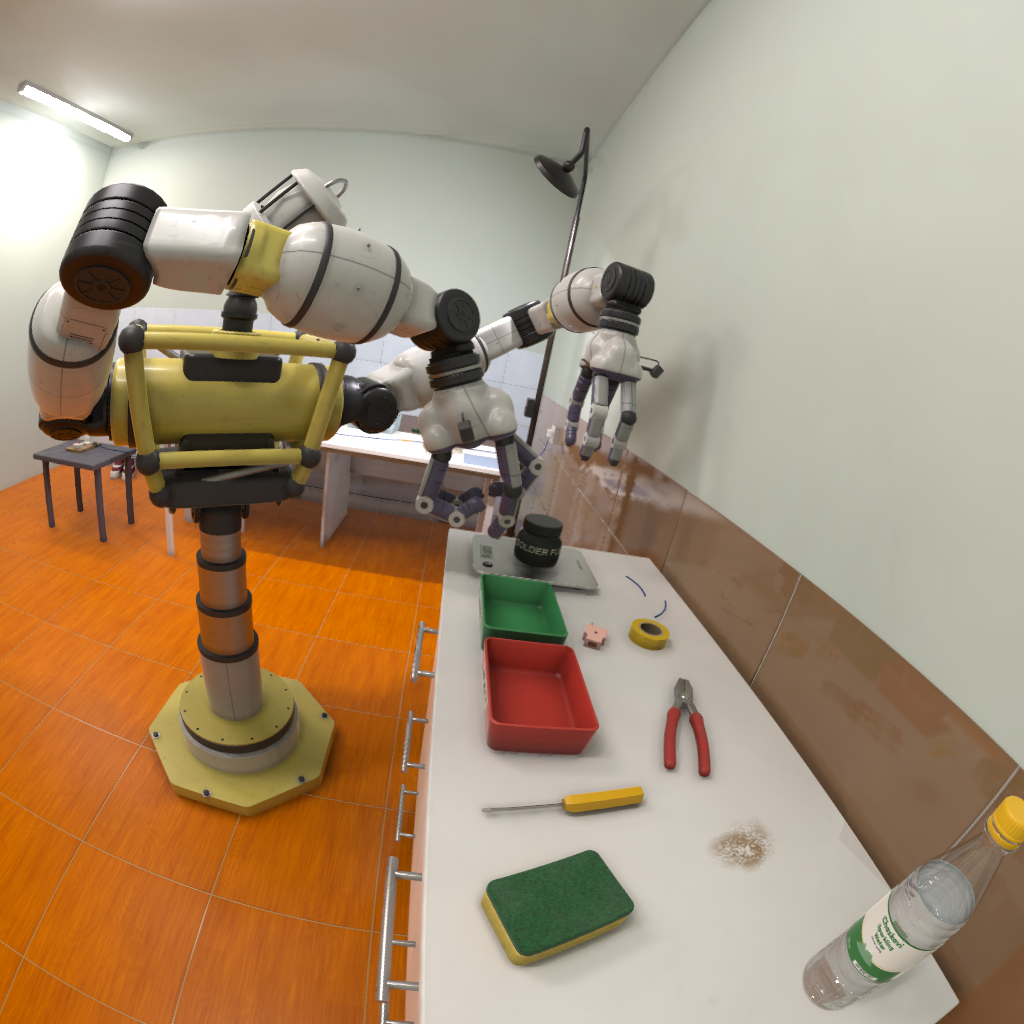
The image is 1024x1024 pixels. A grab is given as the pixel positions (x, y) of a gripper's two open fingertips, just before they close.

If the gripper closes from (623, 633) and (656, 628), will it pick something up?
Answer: Yes

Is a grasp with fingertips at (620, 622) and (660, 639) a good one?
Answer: No

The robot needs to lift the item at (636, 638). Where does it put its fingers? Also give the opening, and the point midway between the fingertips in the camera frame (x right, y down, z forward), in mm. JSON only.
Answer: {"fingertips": [[623, 629], [672, 646]], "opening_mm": 81, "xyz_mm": [208, 193, 704]}

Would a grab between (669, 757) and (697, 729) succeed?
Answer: No

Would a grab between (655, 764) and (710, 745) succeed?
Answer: Yes

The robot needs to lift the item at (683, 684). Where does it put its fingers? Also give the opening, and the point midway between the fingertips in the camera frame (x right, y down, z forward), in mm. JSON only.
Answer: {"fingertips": [[656, 720], [713, 756]], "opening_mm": 83, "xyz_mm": [199, 261, 492]}

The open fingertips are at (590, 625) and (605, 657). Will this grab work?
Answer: Yes

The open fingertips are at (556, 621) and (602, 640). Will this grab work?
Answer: No

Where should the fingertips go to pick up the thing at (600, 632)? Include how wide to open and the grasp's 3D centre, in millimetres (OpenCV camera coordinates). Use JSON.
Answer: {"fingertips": [[575, 634], [611, 645]], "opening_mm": 55, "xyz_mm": [117, 184, 674]}

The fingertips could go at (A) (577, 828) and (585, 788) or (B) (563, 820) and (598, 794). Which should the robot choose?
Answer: A

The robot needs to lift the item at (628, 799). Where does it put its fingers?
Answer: [[588, 787], [609, 825]]

